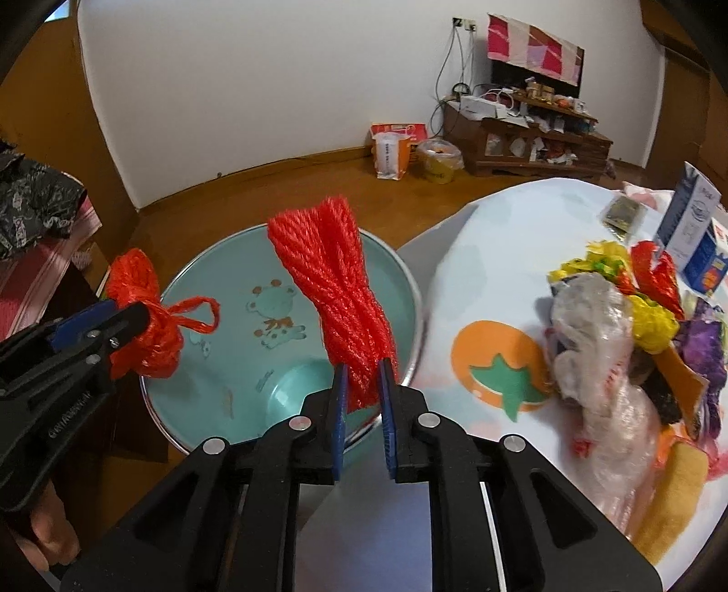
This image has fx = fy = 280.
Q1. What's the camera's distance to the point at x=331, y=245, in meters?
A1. 0.138

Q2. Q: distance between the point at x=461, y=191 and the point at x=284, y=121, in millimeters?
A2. 1198

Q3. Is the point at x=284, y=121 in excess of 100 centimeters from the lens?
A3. yes

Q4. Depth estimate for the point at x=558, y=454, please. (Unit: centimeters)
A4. 9.8

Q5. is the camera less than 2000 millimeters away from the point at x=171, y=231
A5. yes

